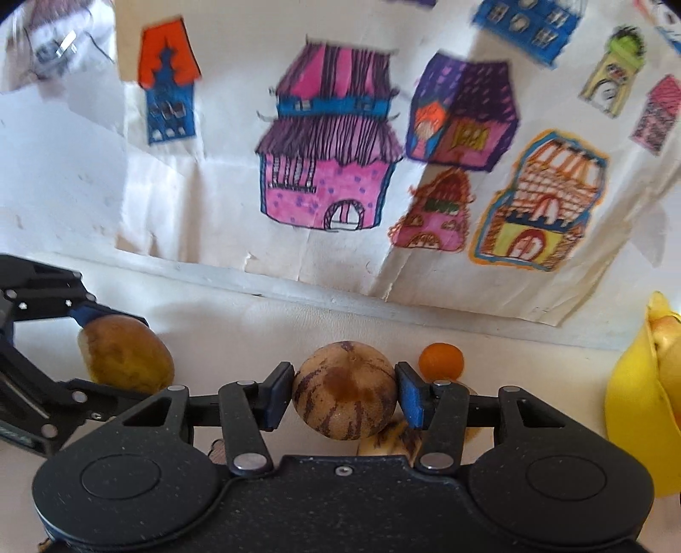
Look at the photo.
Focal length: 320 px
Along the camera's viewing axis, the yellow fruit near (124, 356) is 0.137 meters out.
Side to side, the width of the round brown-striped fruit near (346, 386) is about 0.043 meters.
